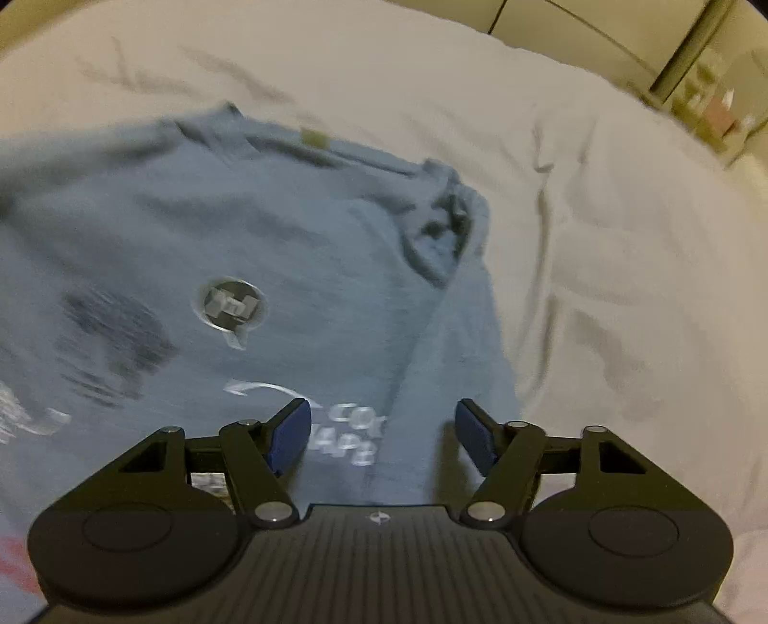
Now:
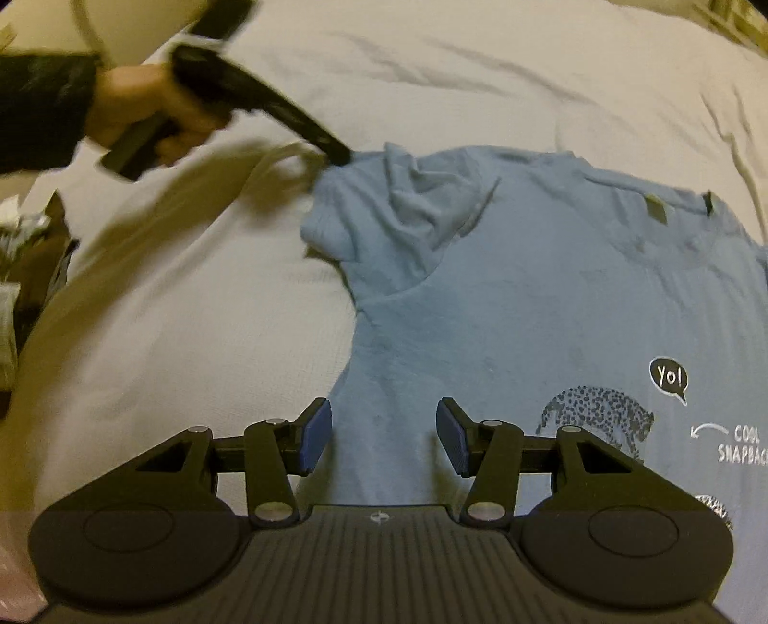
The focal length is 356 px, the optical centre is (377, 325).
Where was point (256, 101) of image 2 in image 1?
out of view
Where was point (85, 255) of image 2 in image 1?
out of view
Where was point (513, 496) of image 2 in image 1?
on the gripper
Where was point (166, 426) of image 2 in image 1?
out of view
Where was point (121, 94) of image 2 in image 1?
out of view
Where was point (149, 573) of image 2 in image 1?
on the gripper
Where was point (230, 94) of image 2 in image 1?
out of view
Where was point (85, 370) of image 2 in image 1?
out of view
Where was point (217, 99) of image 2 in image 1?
out of view
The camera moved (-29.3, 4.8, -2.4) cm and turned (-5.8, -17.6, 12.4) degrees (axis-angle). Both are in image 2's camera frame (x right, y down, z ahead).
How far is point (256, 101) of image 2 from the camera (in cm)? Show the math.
In image 1: out of view, so can't triangulate
Depth by eye ≈ 20.2 cm
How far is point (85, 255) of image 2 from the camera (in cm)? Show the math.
In image 1: out of view, so can't triangulate
Depth by eye ≈ 31.2 cm
